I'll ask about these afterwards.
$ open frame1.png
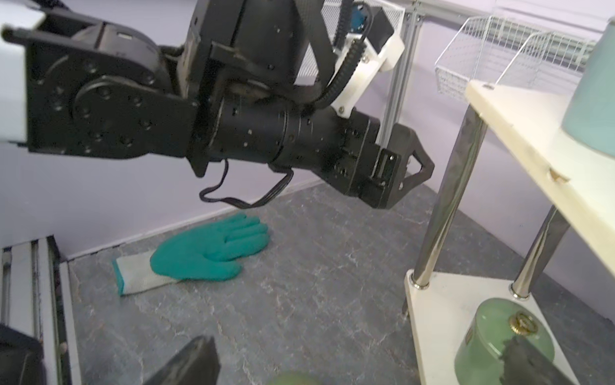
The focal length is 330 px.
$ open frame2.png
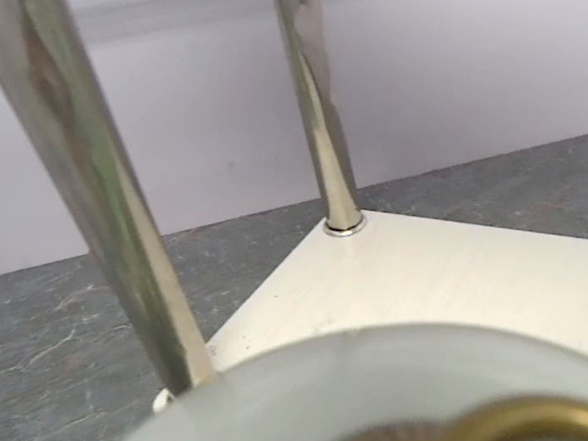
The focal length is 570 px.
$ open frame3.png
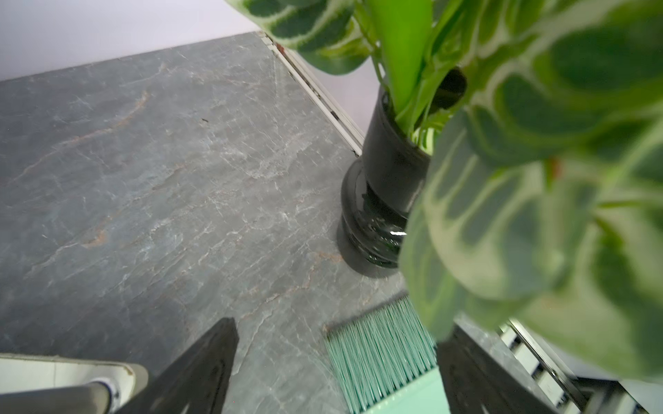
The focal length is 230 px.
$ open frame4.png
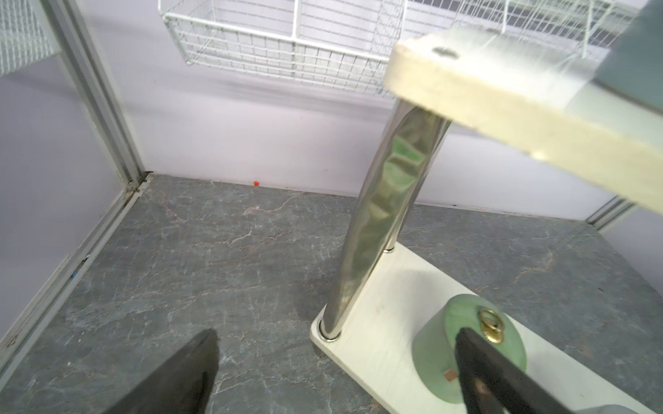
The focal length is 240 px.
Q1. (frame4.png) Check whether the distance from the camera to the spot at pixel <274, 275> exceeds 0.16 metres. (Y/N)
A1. Y.

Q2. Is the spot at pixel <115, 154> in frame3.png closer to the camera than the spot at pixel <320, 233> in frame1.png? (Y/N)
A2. Y.

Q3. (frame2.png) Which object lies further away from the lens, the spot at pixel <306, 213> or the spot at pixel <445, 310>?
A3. spot at pixel <306, 213>

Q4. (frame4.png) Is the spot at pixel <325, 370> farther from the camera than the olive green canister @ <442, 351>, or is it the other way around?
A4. spot at pixel <325, 370>

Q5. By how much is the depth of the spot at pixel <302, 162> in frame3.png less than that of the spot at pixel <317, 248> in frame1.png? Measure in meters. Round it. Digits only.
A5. 0.29

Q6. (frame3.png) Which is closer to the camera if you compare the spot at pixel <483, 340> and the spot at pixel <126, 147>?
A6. spot at pixel <483, 340>

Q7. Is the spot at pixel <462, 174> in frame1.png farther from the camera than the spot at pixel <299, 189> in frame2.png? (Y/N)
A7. N.

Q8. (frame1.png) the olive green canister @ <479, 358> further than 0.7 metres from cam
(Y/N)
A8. N.

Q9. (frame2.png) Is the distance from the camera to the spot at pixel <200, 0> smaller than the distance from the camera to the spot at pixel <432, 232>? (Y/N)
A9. N.

